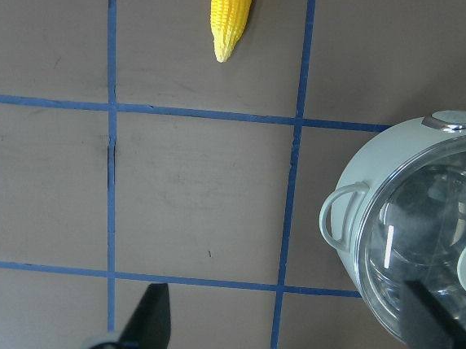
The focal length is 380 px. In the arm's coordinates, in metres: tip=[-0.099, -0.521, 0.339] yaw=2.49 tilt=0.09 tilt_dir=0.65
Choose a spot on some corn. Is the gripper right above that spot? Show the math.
Corn: at (232, 3)
Going straight down, the gripper lands at: (268, 148)
Gap right in the image ≈ -0.041 m
Gap up in the image ≈ 0.172 m
Image right, in the arm's axes = (cos(yaw), sin(yaw)) = (cos(2.49), sin(2.49)) = (-0.795, 0.606)
Image up, in the arm's axes = (-sin(yaw), cos(yaw)) = (-0.606, -0.795)
Move = gap right × image right + gap up × image up = -0.041 × (-0.795, 0.606) + 0.172 × (-0.606, -0.795) = (-0.072, -0.162) m
Target = tip + move = (-0.099, -0.521) + (-0.072, -0.162) = (-0.171, -0.683) m
Distance to move = √((-0.072)² + (-0.162)²) = 0.177 m
Lined up (within 0.02 m)? 0.177 ≥ 0.02, so no
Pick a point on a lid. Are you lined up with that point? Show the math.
Lid: at (429, 219)
Going straight down, the gripper lands at: (268, 148)
Gap right in the image ≈ 0.190 m
Gap up in the image ≈ -0.074 m
Image right, in the arm's axes = (cos(yaw), sin(yaw)) = (cos(2.49), sin(2.49)) = (-0.795, 0.606)
Image up, in the arm's axes = (-sin(yaw), cos(yaw)) = (-0.606, -0.795)
Move = gap right × image right + gap up × image up = 0.190 × (-0.795, 0.606) + (-0.074) × (-0.606, -0.795) = (-0.106, 0.174) m
Target = tip + move = (-0.099, -0.521) + (-0.106, 0.174) = (-0.205, -0.347) m
Distance to move = √((-0.106)² + 0.174²) = 0.204 m
Lined up (within 0.02 m)? 0.204 ≥ 0.02, so no
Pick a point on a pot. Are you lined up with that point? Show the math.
Pot: at (380, 163)
Going straight down, the gripper lands at: (268, 148)
Gap right in the image ≈ 0.115 m
Gap up in the image ≈ 0.003 m
Image right, in the arm's axes = (cos(yaw), sin(yaw)) = (cos(2.49), sin(2.49)) = (-0.795, 0.606)
Image up, in the arm's axes = (-sin(yaw), cos(yaw)) = (-0.606, -0.795)
Move = gap right × image right + gap up × image up = 0.115 × (-0.795, 0.606) + 0.003 × (-0.606, -0.795) = (-0.093, 0.067) m
Target = tip + move = (-0.099, -0.521) + (-0.093, 0.067) = (-0.192, -0.454) m
Distance to move = √((-0.093)² + 0.067²) = 0.115 m
Lined up (within 0.02 m)? 0.115 ≥ 0.02, so no
